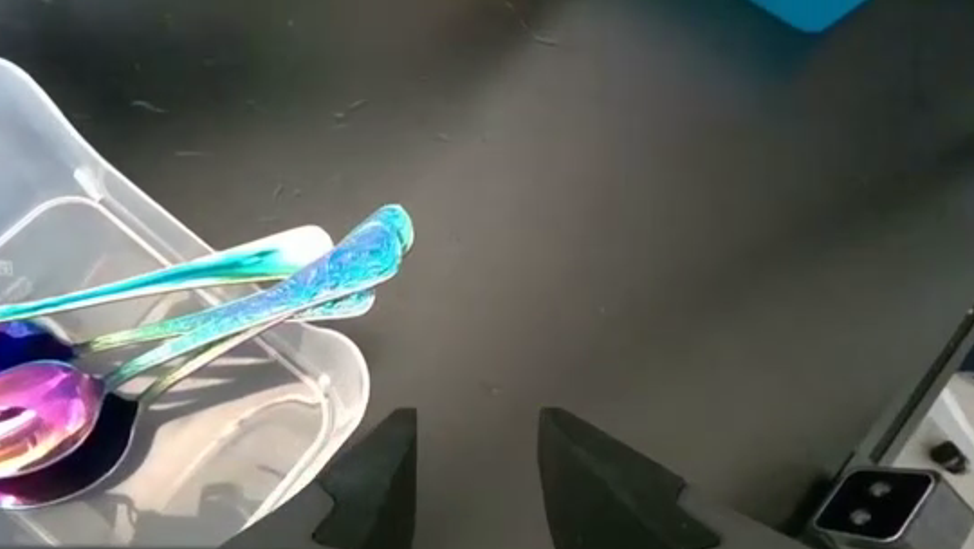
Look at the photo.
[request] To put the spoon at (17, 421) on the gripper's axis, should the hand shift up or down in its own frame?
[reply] down
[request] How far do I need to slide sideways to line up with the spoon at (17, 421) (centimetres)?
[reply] 16.7 to the left
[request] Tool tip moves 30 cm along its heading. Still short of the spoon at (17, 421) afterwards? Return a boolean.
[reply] False
